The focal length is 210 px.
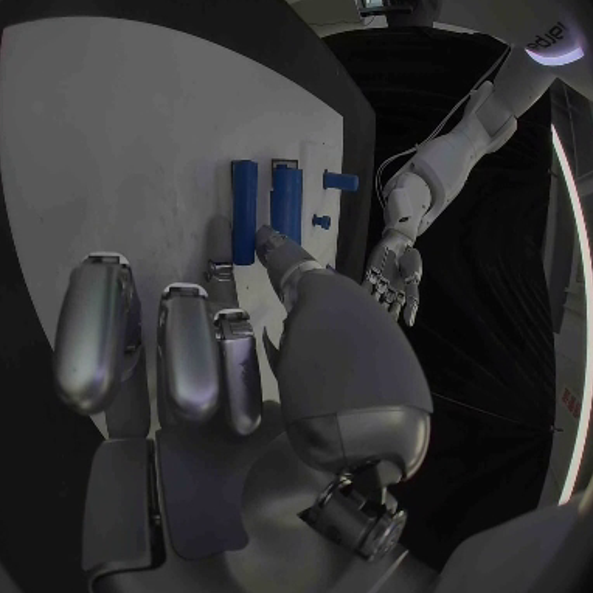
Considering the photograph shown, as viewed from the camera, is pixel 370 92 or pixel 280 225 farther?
pixel 370 92

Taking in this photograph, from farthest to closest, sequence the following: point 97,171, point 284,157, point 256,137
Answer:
1. point 284,157
2. point 256,137
3. point 97,171

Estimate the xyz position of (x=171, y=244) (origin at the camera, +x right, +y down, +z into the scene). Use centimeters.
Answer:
(-6.8, -2.3, 9.9)

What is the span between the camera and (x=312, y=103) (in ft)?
0.661

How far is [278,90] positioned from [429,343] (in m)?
0.994

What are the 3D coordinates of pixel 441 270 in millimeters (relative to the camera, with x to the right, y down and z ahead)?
(683, -85, 858)

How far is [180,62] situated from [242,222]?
3.46 inches

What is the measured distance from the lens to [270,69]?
13.3 centimetres

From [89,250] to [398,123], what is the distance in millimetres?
1395

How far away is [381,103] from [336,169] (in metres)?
1.118

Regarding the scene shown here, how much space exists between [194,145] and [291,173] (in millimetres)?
70

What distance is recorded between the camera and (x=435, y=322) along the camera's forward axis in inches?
33.38

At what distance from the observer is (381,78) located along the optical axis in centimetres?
94.3

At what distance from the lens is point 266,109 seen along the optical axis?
13.9 cm

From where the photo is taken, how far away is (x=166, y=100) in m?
0.073

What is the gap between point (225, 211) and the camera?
13.0 centimetres

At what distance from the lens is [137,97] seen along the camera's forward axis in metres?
0.060

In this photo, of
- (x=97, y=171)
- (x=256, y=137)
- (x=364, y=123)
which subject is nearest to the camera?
(x=97, y=171)

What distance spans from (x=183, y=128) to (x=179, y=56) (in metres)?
0.035

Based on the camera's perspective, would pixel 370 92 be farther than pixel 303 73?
Yes

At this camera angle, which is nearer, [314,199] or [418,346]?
[314,199]

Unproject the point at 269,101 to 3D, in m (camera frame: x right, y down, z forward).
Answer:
(-0.018, -0.128, 0.140)

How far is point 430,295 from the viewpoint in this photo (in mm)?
867
